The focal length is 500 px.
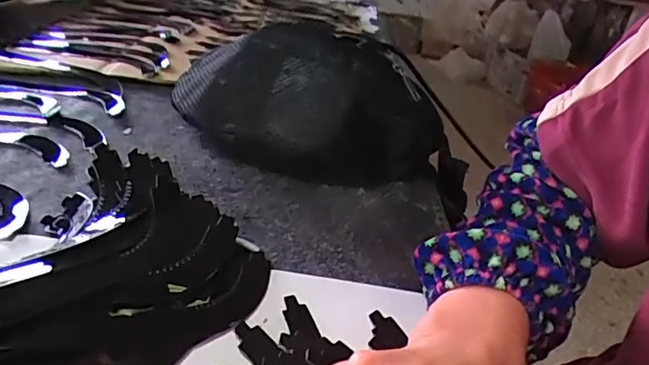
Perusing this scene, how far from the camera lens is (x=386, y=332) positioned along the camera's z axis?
0.976 ft

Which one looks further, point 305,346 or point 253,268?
point 253,268

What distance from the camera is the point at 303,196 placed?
16.57 inches

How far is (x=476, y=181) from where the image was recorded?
54.9 centimetres

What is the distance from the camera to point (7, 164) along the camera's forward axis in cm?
41.3

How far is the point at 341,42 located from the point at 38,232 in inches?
11.41

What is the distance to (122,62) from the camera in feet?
2.104

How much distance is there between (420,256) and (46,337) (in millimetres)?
205

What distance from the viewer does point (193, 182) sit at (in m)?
0.417

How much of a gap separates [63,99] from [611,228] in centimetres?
52.2

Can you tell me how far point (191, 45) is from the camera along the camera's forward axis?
0.754m

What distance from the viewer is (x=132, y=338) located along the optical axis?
252 mm

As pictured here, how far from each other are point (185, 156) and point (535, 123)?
29.4 centimetres

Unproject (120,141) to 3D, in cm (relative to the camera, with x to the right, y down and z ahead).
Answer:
(-19.0, -3.8, 47.1)

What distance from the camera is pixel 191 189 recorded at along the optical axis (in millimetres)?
412

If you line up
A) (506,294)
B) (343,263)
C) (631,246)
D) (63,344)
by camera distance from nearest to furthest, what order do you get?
(63,344) → (506,294) → (631,246) → (343,263)

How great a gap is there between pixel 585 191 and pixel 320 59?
23.9cm

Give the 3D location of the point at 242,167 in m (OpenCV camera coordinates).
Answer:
(-0.073, -0.013, 0.448)

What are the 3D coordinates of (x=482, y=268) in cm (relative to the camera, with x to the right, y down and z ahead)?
(8.6, 4.7, 27.5)

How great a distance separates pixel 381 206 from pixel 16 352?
0.283 metres

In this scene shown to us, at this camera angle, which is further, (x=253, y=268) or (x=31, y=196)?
(x=31, y=196)

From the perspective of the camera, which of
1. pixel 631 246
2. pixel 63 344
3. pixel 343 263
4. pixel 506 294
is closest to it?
pixel 63 344

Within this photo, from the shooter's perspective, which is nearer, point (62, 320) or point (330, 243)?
point (62, 320)
